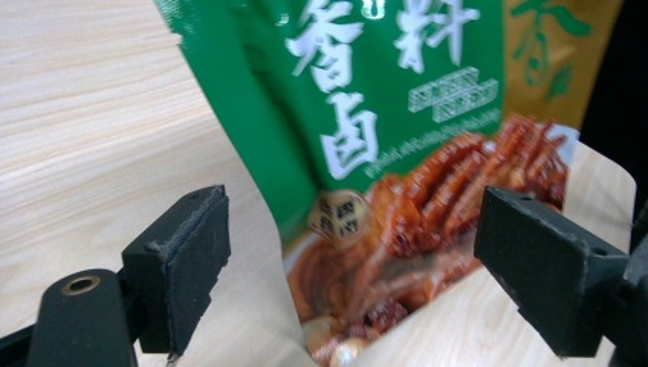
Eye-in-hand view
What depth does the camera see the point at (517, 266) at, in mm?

81 mm.

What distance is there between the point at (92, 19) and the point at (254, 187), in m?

0.234 m.

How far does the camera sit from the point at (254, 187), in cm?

21.6 cm.

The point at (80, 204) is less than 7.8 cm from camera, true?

No.

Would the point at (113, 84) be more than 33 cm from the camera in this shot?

No.

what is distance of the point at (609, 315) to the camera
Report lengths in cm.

6.4 cm.

